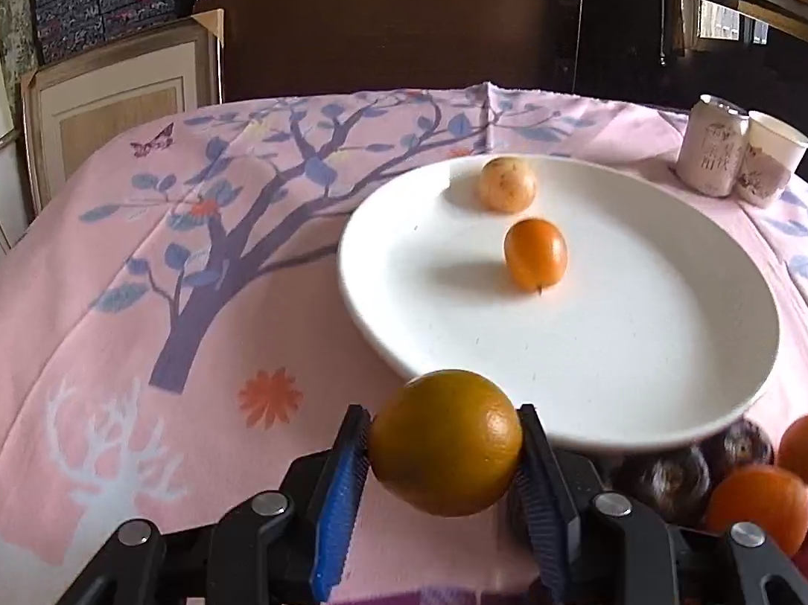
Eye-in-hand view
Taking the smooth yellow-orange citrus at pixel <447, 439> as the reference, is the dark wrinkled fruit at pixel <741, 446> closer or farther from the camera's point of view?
farther
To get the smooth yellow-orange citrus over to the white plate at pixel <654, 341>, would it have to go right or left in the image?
right
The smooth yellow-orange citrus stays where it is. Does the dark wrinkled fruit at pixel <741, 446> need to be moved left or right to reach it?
left
